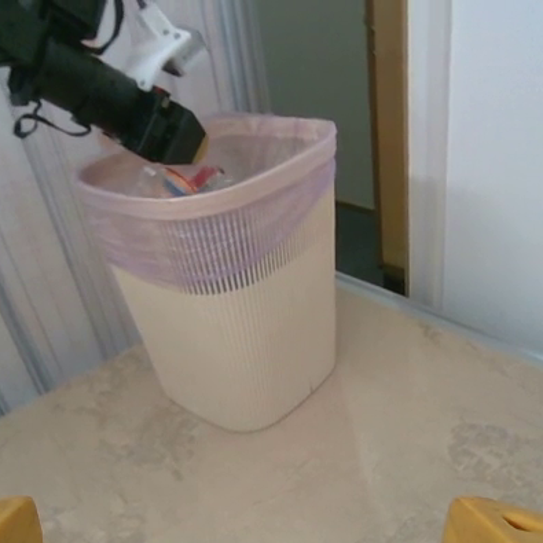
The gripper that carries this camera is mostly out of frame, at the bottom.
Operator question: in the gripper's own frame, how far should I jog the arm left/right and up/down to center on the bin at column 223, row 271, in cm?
It's 1.9 cm to the left and 11.1 cm down.

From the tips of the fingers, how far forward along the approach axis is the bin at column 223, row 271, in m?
Around 0.411 m forward.

